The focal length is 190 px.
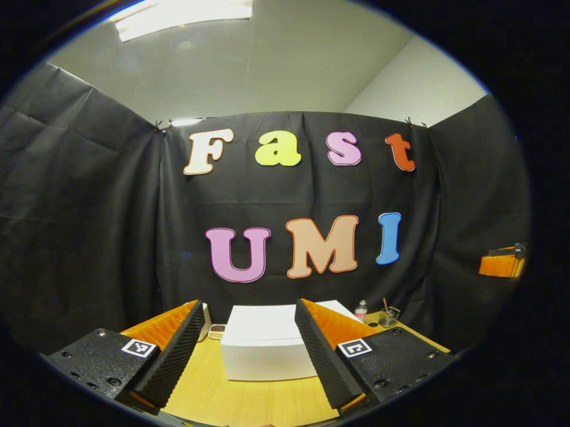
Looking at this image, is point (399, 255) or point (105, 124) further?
point (399, 255)

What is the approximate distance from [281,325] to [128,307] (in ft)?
2.136

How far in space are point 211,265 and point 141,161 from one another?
73.1 centimetres

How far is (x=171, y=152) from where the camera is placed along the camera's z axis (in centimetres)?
92.7

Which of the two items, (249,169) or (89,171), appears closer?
(89,171)

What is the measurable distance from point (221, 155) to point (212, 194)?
0.252m

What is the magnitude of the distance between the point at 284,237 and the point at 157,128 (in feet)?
3.556

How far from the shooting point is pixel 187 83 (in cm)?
139.4

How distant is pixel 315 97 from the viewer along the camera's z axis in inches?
72.03

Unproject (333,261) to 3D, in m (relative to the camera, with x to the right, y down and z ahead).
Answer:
(0.234, 0.247, 0.840)

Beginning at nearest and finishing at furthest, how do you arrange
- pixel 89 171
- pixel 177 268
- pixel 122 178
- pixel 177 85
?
pixel 89 171
pixel 122 178
pixel 177 268
pixel 177 85

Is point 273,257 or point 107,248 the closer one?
point 107,248

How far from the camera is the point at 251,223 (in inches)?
33.43

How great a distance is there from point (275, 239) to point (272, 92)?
1894mm

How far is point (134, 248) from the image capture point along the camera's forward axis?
64.1cm

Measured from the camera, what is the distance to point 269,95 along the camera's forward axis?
5.810 ft

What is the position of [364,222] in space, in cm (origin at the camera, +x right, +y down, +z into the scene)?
(38.9, 4.5, 87.1)

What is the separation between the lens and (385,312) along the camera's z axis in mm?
765

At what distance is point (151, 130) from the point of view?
2.736 feet

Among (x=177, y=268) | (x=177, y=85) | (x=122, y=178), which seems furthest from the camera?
(x=177, y=85)

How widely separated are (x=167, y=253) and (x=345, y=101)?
2504 millimetres

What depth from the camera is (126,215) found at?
61.1cm

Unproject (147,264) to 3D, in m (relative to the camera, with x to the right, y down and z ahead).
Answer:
(-0.656, 0.290, 0.714)
